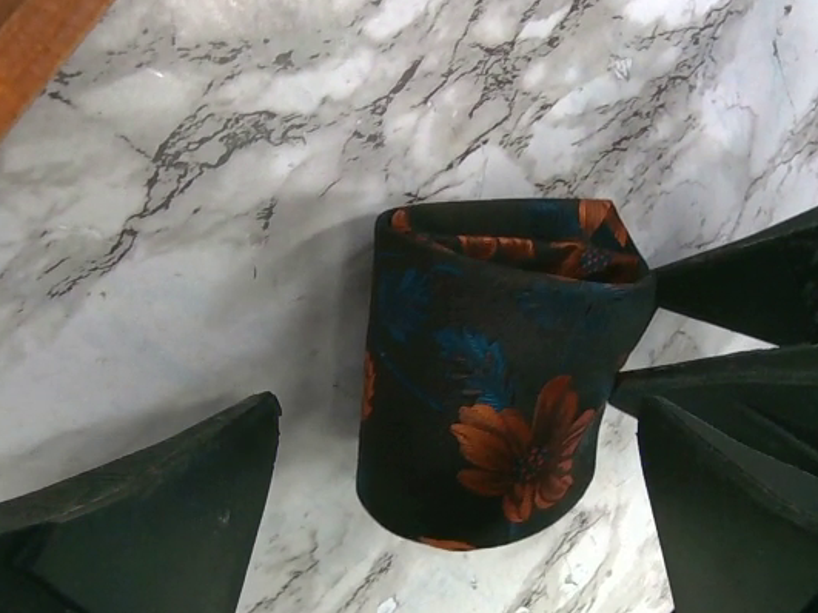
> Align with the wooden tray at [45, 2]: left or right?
Left.
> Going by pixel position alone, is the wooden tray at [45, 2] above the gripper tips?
Yes.
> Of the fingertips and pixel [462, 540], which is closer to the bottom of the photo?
Pixel [462, 540].
